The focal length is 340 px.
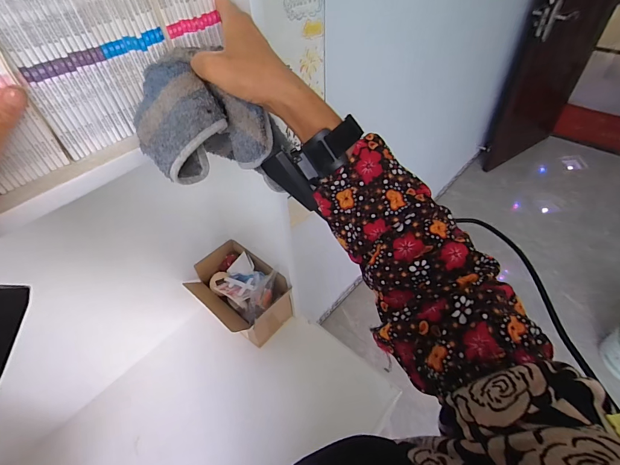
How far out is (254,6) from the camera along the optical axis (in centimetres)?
35.2

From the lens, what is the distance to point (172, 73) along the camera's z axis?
300mm

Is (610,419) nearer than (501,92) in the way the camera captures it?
Yes

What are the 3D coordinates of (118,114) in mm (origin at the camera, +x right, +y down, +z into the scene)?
(-186, -115, 330)

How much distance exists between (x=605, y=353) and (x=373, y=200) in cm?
152.3

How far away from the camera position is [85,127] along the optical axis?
0.314 meters

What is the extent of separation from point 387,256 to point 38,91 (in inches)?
12.57

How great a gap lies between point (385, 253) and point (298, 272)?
1314 mm

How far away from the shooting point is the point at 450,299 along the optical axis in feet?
0.824

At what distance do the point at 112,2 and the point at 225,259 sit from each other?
0.570 meters

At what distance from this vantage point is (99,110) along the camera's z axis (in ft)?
1.035

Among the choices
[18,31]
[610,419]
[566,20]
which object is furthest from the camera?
[566,20]

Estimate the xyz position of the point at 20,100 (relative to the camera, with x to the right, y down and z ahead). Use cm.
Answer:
(-22.6, -10.3, 26.5)

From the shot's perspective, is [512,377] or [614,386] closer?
[512,377]

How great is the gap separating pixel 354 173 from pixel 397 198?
4.2 cm

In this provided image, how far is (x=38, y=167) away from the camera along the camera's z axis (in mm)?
302

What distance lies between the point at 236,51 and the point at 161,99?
0.253ft

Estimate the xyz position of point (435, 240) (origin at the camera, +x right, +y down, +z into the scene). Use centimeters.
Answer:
(10.6, 0.6, 28.6)

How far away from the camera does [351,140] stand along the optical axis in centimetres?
29.8

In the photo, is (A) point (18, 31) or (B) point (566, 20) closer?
(A) point (18, 31)

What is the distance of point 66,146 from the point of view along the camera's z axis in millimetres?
309

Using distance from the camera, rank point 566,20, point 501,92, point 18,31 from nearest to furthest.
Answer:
point 18,31 → point 566,20 → point 501,92

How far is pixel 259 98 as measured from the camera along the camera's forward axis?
297 mm
